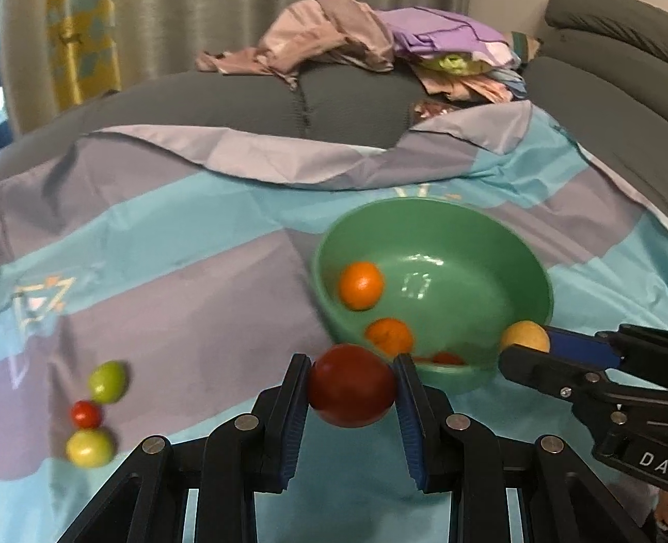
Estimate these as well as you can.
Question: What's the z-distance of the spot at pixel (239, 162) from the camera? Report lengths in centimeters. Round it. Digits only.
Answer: 47

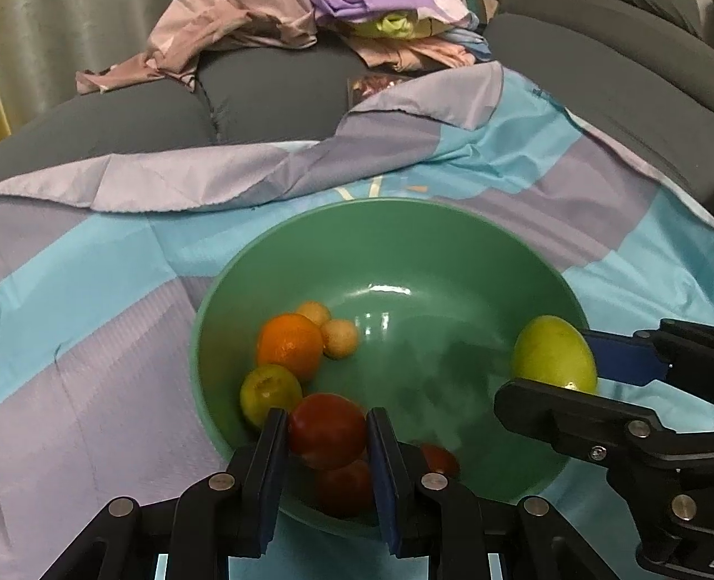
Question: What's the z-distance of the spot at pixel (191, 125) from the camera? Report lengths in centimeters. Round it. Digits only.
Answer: 41

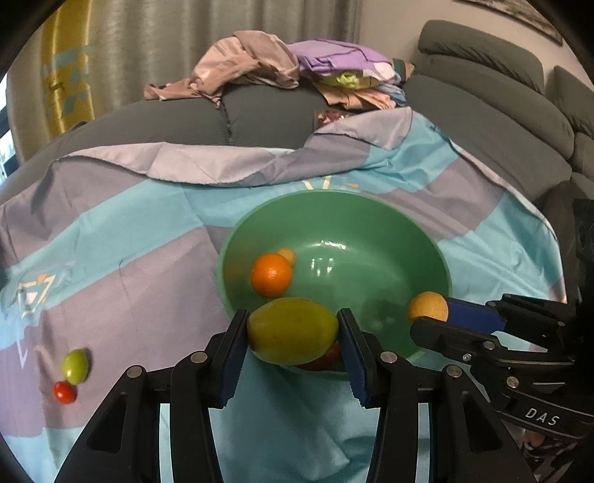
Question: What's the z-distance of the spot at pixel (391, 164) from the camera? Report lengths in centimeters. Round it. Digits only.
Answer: 49

